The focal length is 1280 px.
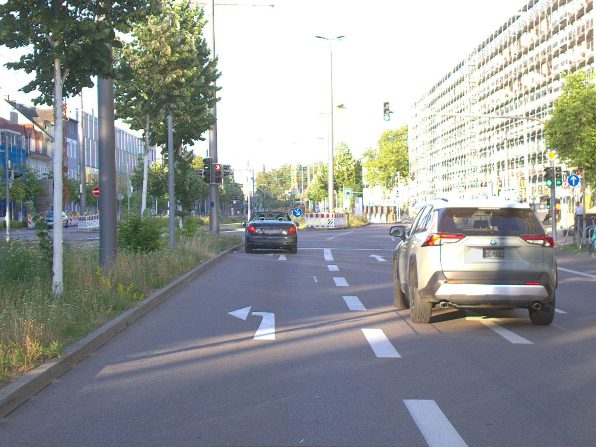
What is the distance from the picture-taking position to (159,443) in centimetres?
828

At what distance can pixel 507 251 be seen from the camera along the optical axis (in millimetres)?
15450

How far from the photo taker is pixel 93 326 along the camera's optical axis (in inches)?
563

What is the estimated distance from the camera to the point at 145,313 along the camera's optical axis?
16773mm

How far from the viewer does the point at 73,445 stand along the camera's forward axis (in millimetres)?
8148

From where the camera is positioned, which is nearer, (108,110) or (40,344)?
(40,344)

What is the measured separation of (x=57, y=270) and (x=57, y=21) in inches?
144

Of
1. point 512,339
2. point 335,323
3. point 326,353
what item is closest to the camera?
point 326,353

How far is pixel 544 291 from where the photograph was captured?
15.2 m

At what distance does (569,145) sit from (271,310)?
1194 inches

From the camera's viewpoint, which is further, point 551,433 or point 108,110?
point 108,110

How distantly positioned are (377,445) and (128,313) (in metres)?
8.70

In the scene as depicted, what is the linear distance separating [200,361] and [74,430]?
13.5ft

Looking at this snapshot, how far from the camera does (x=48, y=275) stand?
62.2 feet

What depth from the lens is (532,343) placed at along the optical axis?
14887mm

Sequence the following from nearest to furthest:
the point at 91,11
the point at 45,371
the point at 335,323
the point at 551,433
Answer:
1. the point at 551,433
2. the point at 45,371
3. the point at 335,323
4. the point at 91,11

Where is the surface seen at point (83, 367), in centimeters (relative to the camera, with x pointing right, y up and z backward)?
(-201, -134, -1193)

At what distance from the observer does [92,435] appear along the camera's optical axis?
857 centimetres

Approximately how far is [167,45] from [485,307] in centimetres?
1408

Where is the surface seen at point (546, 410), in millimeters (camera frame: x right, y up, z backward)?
(1944, -1456, -10025)

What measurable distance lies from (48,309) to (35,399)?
5.10 meters

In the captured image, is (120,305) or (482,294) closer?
(482,294)

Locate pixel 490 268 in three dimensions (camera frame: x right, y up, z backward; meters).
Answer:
(2.32, -0.54, -15.43)
